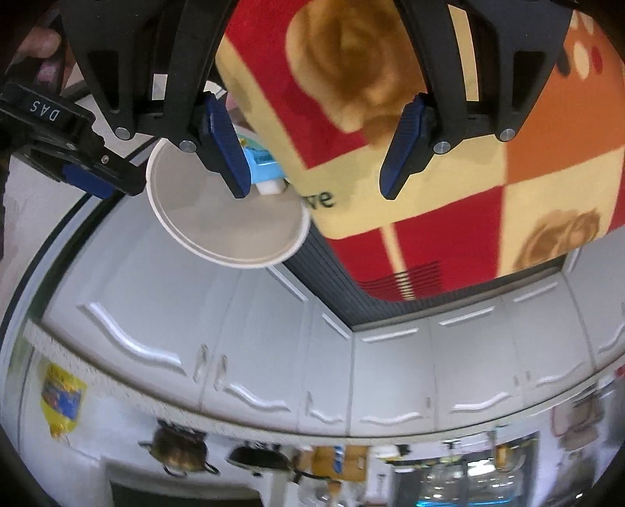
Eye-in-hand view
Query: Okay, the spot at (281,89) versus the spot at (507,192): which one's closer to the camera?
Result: The spot at (281,89)
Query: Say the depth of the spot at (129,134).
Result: About 6.1 cm
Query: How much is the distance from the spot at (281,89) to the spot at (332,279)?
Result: About 101.6 cm
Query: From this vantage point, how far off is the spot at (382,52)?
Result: About 11.7 cm
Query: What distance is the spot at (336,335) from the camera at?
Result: About 122.5 cm
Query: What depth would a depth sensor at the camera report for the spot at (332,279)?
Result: About 112.6 cm
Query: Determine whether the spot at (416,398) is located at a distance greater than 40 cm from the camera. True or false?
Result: True
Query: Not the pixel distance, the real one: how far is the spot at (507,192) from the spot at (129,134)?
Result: About 28.0 cm
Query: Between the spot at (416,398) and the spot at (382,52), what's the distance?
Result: About 128.5 cm
